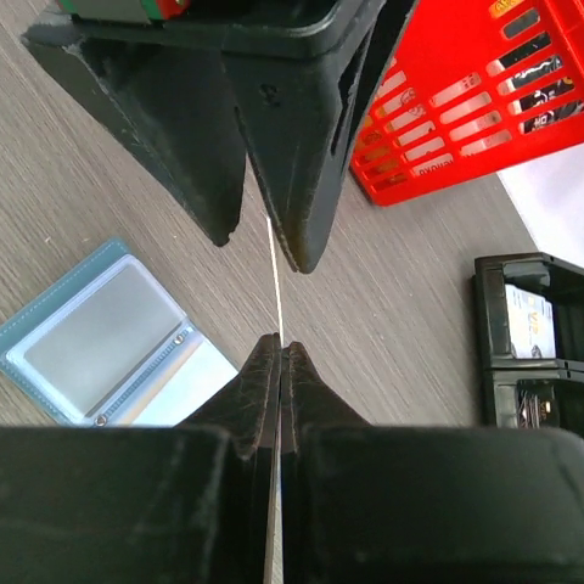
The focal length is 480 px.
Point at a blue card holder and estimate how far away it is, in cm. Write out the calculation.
Position in the image: (105, 352)
Edge pixels: (47, 411), (173, 300)
Apparent span = √((173 − 47)² + (411 − 300)²) = 168 px
Physical span ≈ 10.0 cm
Depth = focal length × physical span ÷ apparent span = 480 × 10.0 ÷ 168 = 28.6 cm
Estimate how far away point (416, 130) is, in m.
0.387
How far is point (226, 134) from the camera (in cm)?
14.8
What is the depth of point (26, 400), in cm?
27.3
